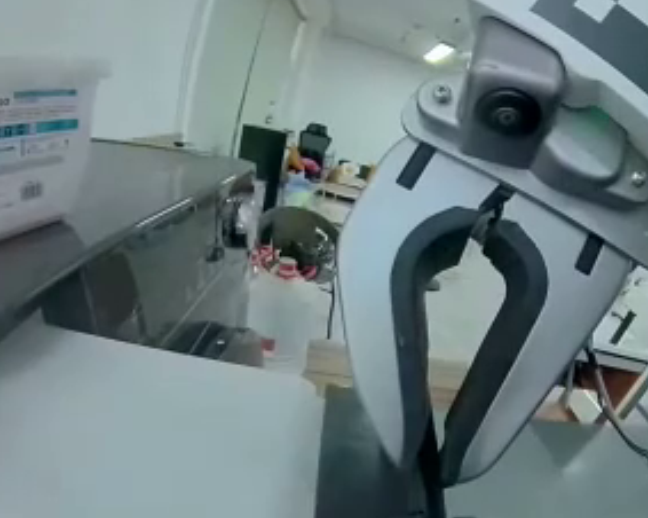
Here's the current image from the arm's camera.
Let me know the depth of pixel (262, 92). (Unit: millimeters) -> Pixel (262, 92) is at a depth of 3747 millimeters.
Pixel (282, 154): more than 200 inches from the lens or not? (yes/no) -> no
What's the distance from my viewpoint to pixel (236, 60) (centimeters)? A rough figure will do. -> Pixel (236, 60) has a depth from the camera of 291 centimeters.
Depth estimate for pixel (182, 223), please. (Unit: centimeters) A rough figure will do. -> The distance between the lens and pixel (182, 223) is 31 centimeters.
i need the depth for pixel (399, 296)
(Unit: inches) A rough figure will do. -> Seen from the camera, pixel (399, 296) lies at a depth of 5 inches.
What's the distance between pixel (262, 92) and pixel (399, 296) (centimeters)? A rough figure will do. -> A string stretched from pixel (262, 92) to pixel (399, 296) would measure 409 centimeters.
